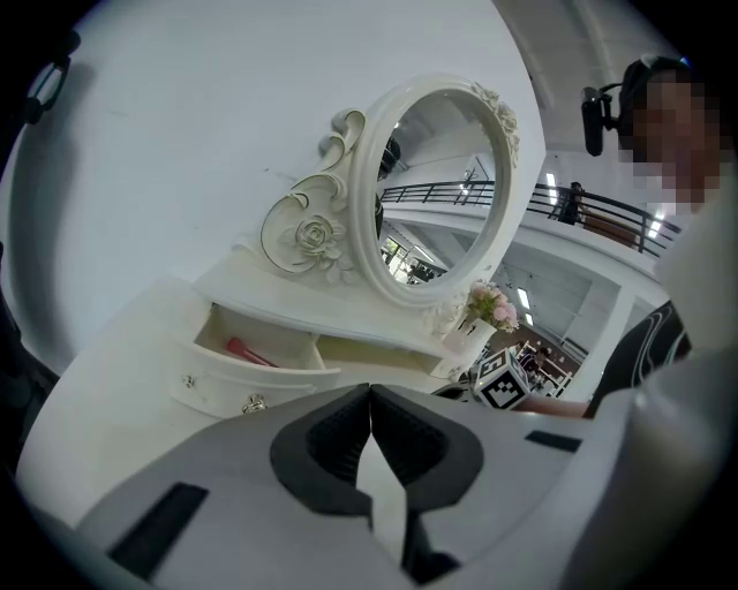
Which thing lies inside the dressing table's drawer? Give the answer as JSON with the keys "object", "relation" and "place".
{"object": "red stick-like item", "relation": "in", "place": "drawer"}
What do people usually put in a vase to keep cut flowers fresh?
Water
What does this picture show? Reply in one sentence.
A wide-angle view from a gripper shows a white dressing table with an ornate oval mirror, a drawer and some pink flowers, with a person at the right and a railed balcony in the background.
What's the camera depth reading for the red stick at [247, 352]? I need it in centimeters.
20.4
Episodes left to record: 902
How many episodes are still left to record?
There are 902 episodes left to record.
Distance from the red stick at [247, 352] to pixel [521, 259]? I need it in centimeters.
376.8
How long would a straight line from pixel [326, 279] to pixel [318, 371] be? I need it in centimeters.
20.7
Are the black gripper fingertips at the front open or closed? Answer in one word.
Closed
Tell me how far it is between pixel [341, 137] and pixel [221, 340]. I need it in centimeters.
35.7
